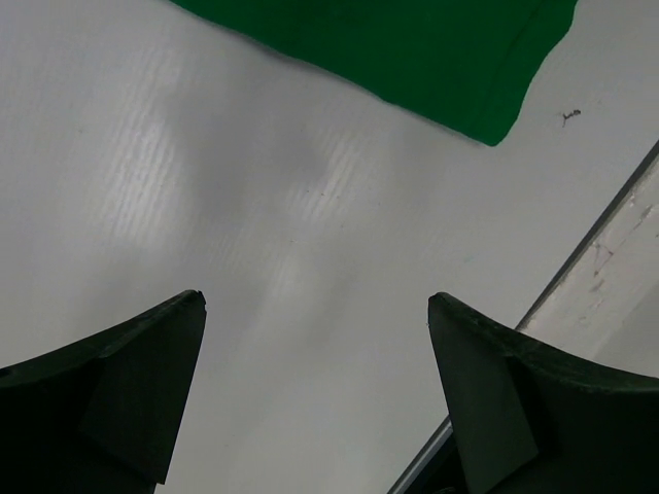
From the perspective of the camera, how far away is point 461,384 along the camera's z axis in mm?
114

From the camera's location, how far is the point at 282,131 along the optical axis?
20.8 cm

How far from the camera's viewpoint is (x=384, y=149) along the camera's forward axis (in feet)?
0.735

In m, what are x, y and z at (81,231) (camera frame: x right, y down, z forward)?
(-0.130, -0.011, 0.207)

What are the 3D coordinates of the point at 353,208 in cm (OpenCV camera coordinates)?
(1.2, -2.6, 23.5)

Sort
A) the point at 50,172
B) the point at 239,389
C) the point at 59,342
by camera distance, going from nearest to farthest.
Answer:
the point at 50,172
the point at 59,342
the point at 239,389

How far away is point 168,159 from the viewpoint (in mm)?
201

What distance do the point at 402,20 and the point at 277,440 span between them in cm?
28.6

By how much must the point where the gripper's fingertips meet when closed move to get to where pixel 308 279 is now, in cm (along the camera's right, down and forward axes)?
(-0.9, 0.0, 9.9)

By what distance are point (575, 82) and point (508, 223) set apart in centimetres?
9.0

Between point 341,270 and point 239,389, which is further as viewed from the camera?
point 239,389

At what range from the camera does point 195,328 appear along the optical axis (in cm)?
14.0

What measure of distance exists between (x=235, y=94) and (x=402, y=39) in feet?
0.283

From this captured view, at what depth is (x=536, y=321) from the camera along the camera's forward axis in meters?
0.307

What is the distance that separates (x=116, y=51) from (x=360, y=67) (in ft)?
0.369

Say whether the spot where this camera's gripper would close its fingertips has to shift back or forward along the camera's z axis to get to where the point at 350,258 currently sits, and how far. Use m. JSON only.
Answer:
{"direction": "forward", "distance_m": 0.100}

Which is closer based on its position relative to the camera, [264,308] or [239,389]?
[264,308]

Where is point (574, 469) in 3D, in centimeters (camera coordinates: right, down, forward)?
(4.0, 3.6, 6.5)

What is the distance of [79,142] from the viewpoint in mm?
190

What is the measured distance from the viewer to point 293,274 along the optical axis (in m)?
0.245

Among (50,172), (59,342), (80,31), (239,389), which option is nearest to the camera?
(80,31)

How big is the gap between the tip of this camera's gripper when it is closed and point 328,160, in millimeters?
97

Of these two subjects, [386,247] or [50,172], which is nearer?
[50,172]

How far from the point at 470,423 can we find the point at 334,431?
226mm

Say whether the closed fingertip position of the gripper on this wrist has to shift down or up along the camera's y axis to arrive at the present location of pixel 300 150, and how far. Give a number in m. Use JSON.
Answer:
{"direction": "up", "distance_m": 0.070}

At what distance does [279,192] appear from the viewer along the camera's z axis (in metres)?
0.221

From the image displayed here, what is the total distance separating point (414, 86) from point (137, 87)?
135 mm
